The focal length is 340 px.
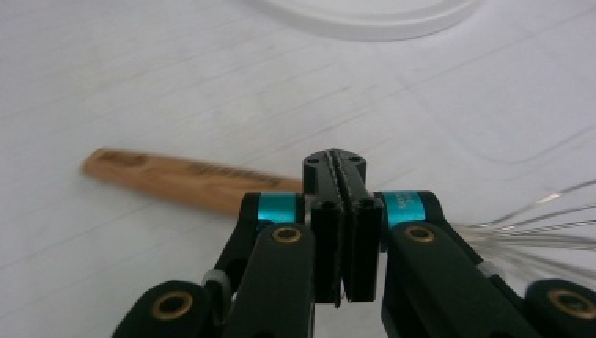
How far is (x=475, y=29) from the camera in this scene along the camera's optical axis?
217mm

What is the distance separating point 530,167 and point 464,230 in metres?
0.053

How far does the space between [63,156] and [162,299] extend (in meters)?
0.139

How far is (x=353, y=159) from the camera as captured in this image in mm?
101

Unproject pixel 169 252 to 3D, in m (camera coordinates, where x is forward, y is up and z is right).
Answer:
(0.139, -0.034, -0.053)

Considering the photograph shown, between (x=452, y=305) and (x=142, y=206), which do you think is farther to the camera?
(x=142, y=206)

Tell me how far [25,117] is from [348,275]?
18.0cm

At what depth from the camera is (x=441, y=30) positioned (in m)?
0.215

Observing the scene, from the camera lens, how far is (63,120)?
0.168 metres

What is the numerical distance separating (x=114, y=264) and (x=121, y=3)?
165 mm

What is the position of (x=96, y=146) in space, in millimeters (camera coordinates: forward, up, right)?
(161, 11, -96)

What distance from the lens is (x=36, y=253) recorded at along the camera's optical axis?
5.52 inches

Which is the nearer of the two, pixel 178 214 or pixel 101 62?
pixel 178 214

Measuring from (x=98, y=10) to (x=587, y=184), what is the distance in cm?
28.6

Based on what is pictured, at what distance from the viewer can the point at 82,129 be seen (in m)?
0.166

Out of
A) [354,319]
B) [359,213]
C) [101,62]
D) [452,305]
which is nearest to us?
[452,305]

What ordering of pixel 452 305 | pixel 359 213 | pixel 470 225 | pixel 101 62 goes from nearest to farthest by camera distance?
pixel 452 305, pixel 359 213, pixel 470 225, pixel 101 62

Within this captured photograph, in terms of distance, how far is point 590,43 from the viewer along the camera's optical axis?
214 mm

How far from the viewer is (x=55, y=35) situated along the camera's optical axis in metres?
0.197

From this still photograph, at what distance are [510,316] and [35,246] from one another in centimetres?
16.9

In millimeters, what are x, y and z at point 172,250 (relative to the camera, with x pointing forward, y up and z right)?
(139, -33, -51)

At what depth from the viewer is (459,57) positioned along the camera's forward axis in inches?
7.98
